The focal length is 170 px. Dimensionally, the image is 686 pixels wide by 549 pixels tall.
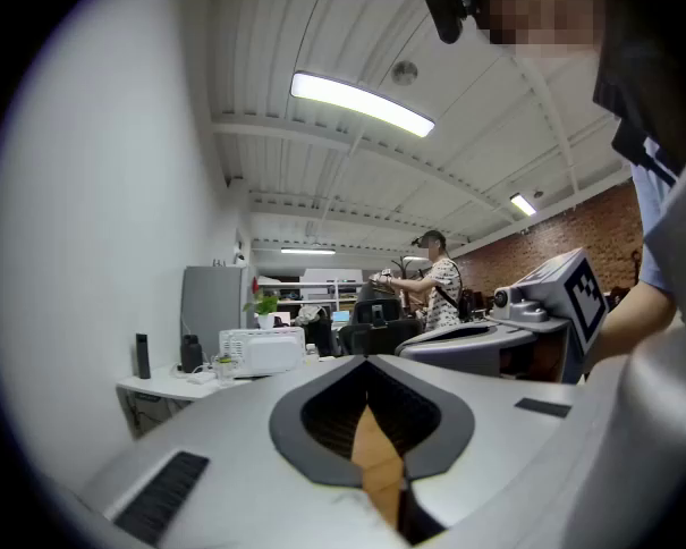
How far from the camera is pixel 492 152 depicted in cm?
147.4

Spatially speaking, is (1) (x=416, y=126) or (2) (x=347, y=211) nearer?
(1) (x=416, y=126)

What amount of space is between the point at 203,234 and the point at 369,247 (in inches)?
144.98

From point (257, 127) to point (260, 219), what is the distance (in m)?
1.986

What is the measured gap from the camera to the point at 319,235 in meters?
3.769

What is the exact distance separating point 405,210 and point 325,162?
1768mm

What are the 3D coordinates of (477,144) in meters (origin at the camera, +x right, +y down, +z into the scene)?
(1.645, -1.638, 1.431)

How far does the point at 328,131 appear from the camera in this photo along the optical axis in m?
1.422

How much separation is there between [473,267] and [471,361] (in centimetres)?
522.1

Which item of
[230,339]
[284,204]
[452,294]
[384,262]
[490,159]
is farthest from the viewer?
[384,262]

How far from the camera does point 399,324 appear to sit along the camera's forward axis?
0.961m

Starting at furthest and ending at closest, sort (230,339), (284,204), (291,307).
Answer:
(291,307)
(284,204)
(230,339)

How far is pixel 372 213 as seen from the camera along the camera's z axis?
3097mm

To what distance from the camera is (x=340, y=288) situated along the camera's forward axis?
4.094 meters

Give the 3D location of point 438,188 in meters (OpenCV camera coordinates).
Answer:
(1.514, -1.392, 2.338)

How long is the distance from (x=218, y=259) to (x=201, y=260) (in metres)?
0.259

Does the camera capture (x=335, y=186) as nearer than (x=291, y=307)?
Yes

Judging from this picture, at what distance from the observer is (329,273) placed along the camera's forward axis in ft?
13.746

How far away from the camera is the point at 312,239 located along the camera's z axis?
4024mm

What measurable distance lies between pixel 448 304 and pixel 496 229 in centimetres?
434.3

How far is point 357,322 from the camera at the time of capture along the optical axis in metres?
1.079

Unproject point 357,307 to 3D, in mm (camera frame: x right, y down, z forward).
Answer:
(92, 213, 1073)
